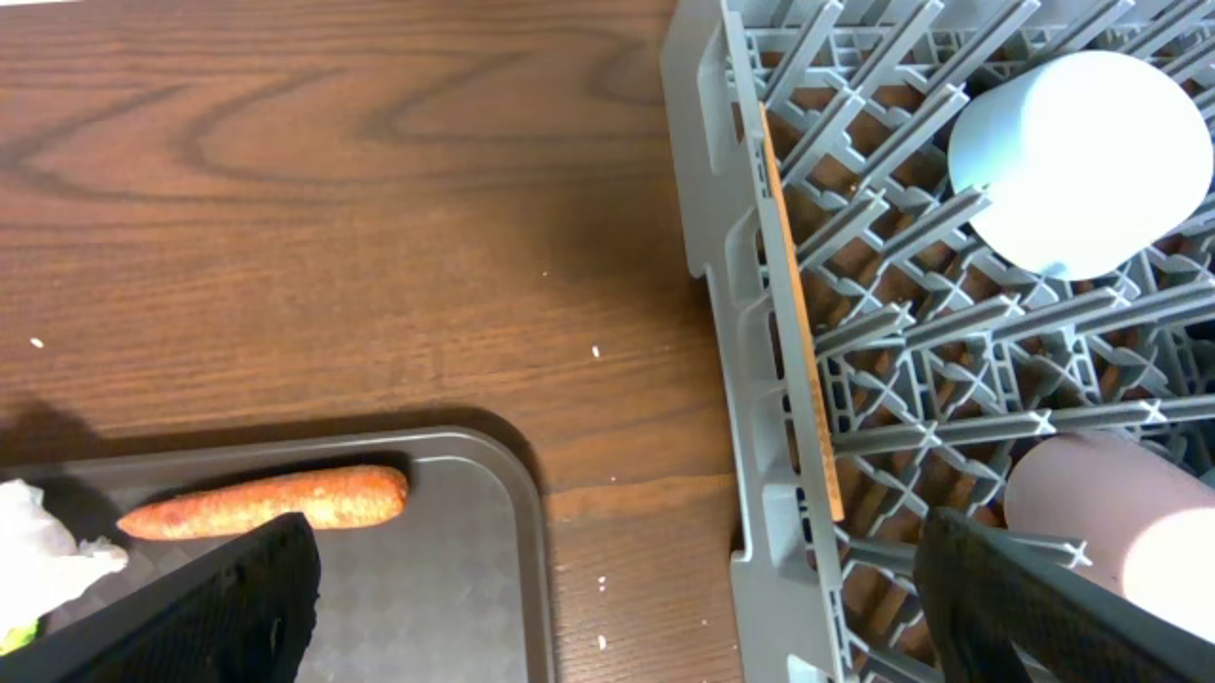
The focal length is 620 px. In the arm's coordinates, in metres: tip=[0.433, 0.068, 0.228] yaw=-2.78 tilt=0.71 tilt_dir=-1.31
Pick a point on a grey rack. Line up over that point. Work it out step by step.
Grey rack: at (984, 357)
Spot straight below the gripper: (565, 528)
Error right in the image ≈ 0.234 m
Error up in the image ≈ 0.093 m
Image right, in the arm's axes = (cos(yaw), sin(yaw)) = (cos(-2.78), sin(-2.78)) = (-0.935, -0.354)
Image up, in the arm's axes = (-sin(yaw), cos(yaw)) = (0.354, -0.935)
Move = error right · image right + error up · image up = 0.234 · (-0.935, -0.354) + 0.093 · (0.354, -0.935) = (-0.186, -0.170) m
Goal = tip + move = (0.433, 0.068) + (-0.186, -0.170) = (0.247, -0.102) m
Distance to move = √((-0.186)² + (-0.170)²) = 0.252 m
Lined up already (within 0.02 m)? 0.252 ≥ 0.02, so no
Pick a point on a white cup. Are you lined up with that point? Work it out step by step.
White cup: at (1083, 141)
Spot straight below the gripper: (565, 528)
Error right in the image ≈ 0.237 m
Error up in the image ≈ 0.177 m
Image right, in the arm's axes = (cos(yaw), sin(yaw)) = (cos(-2.78), sin(-2.78)) = (-0.935, -0.354)
Image up, in the arm's axes = (-sin(yaw), cos(yaw)) = (0.354, -0.935)
Move = error right · image right + error up · image up = 0.237 · (-0.935, -0.354) + 0.177 · (0.354, -0.935) = (-0.159, -0.249) m
Goal = tip + move = (0.433, 0.068) + (-0.159, -0.249) = (0.274, -0.181) m
Distance to move = √((-0.159)² + (-0.249)²) = 0.295 m
Lined up (within 0.02 m)? 0.295 ≥ 0.02, so no
